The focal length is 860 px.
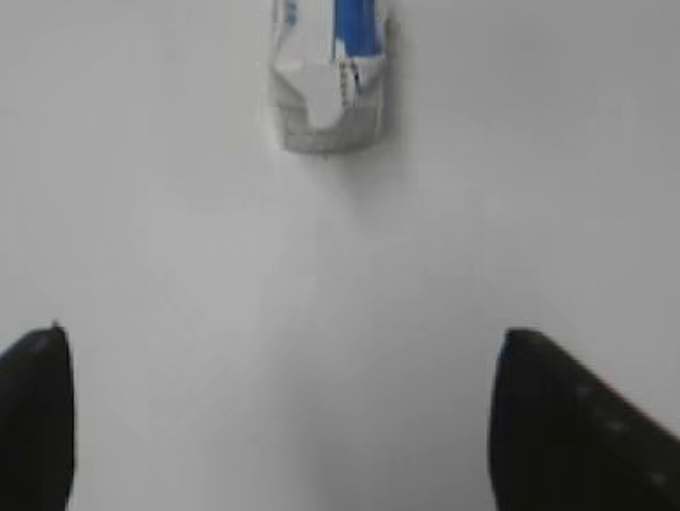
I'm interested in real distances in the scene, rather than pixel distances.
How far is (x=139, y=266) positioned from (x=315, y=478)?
10.5 centimetres

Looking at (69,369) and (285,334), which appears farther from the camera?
(285,334)

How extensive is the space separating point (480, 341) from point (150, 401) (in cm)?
12.7

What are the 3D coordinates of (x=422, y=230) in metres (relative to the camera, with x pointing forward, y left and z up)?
(0.341, -0.032, 0.010)

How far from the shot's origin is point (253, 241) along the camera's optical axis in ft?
1.121

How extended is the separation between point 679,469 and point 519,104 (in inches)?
10.81

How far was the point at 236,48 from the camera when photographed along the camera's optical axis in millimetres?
354

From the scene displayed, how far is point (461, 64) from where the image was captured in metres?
0.350

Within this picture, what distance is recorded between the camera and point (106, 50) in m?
0.354

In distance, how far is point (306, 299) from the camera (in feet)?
1.109

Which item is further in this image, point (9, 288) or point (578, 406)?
point (9, 288)

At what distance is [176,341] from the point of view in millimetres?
336

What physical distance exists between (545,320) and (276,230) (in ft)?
0.351

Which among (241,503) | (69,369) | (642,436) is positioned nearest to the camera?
(642,436)

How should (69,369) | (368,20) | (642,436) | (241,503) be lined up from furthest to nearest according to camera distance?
(241,503)
(368,20)
(69,369)
(642,436)

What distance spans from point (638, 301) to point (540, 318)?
0.119 ft

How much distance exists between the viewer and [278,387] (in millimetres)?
334

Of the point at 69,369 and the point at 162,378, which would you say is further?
the point at 162,378

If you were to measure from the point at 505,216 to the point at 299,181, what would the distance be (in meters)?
0.081

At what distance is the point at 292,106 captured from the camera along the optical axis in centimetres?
27.5

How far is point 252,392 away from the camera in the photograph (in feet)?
1.094

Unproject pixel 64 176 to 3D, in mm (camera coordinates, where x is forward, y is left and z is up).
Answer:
(346, 114, 32)

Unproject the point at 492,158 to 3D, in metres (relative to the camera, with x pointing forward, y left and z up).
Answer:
(0.345, -0.060, 0.038)
